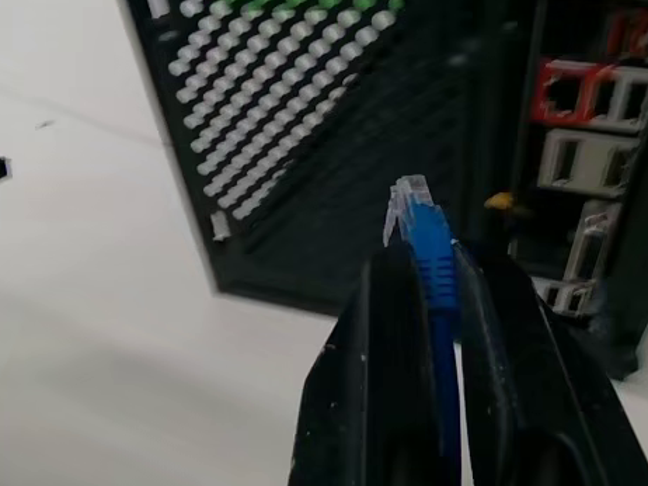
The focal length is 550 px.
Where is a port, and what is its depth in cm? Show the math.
Position in the image: (565, 160)
Opposite edges: (561, 183), (569, 141)
Apparent size = sqrt((569 - 561)^2 + (183 - 141)^2) = 43 px
Actual size ≈ 1.4 cm
Distance from the camera = focal length * actual size / apparent size = 550 * 1.4 / 43 = 17.9 cm
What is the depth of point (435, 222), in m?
0.098
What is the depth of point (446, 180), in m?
0.189
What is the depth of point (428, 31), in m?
0.159
